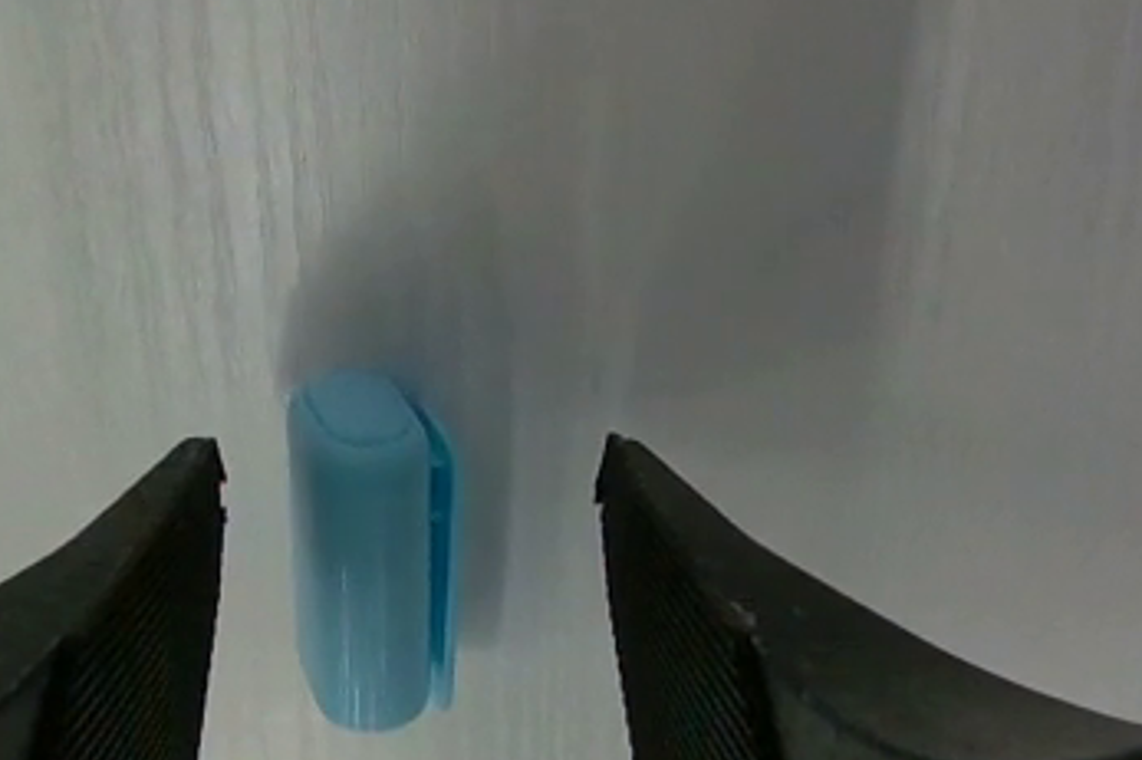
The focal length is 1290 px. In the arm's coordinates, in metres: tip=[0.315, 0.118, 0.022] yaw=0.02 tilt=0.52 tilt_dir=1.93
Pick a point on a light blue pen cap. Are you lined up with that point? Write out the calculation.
Light blue pen cap: pixel (376, 505)
Where the gripper would land: (408, 471)
Offset right in the image ≈ -0.003 m
Offset up in the image ≈ -0.002 m
Image right, in the arm's axes = (cos(yaw), sin(yaw)) = (cos(0.02), sin(0.02)) = (1.000, 0.020)
Image up, in the arm's axes = (-sin(yaw), cos(yaw)) = (-0.020, 1.000)
Move = offset right · image right + offset up · image up = -0.003 · (1.000, 0.020) + (-0.002) · (-0.020, 1.000) = (-0.003, -0.002) m
Target = tip + move = (0.315, 0.118) + (-0.003, -0.002) = (0.312, 0.116) m
Distance to move = √((-0.003)² + (-0.002)²) = 0.004 m
Lined up (within 0.02 m)? 0.004 < 0.02, so yes
